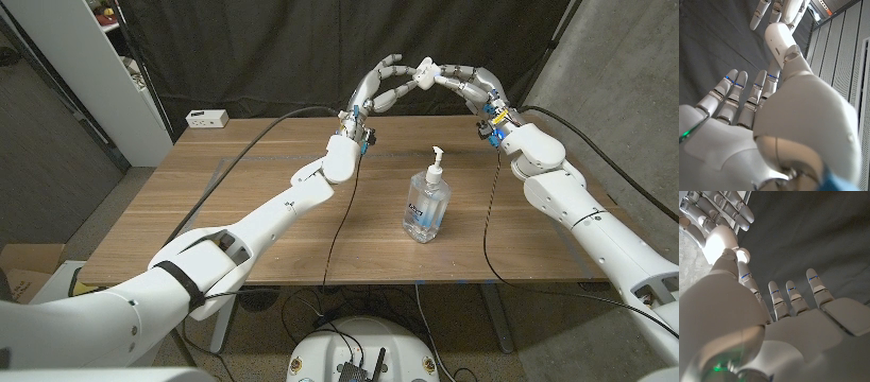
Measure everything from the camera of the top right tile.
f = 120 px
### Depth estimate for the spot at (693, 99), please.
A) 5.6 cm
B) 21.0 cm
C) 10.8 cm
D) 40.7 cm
D

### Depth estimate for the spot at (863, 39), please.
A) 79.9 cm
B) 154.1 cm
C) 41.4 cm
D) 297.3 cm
B

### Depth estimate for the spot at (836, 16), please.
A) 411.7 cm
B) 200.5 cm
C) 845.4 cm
B

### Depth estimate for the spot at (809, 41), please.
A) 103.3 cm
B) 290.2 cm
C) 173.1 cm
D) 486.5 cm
A

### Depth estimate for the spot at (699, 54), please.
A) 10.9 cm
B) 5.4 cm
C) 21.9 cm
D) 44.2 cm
D

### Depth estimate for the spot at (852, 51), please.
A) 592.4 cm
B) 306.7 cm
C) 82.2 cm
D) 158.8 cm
D

